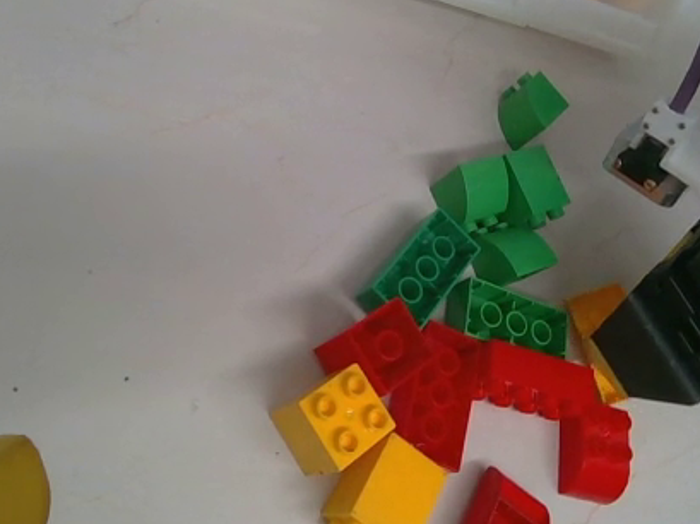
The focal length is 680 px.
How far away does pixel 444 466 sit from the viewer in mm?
302

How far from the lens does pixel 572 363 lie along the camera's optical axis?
340 mm

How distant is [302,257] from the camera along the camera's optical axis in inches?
13.01

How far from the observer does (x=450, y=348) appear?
1.069ft

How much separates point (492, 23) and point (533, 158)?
12.4 centimetres

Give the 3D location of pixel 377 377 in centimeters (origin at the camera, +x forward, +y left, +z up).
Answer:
(28.2, -1.1, -4.7)

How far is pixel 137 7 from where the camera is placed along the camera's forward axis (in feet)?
1.097

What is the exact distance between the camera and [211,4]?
1.161ft

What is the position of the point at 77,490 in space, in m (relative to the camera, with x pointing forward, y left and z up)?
(0.262, 0.103, -0.086)

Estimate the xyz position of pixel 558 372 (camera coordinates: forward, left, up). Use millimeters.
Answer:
(335, -104, -55)

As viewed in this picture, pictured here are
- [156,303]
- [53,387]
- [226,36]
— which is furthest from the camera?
[226,36]

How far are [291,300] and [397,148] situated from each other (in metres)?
0.113

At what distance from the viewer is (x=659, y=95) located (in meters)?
0.498

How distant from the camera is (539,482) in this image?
34.7cm

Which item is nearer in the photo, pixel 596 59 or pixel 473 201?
pixel 473 201

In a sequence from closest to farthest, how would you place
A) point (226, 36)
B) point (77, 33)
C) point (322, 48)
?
1. point (77, 33)
2. point (226, 36)
3. point (322, 48)

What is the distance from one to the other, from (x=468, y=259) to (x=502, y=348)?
4.9 cm

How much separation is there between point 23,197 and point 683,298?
299 mm

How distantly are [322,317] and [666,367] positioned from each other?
16.6cm

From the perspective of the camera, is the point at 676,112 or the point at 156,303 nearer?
the point at 156,303

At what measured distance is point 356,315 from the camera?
33.3 cm

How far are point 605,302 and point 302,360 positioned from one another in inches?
7.00

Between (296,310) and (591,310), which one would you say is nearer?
(296,310)
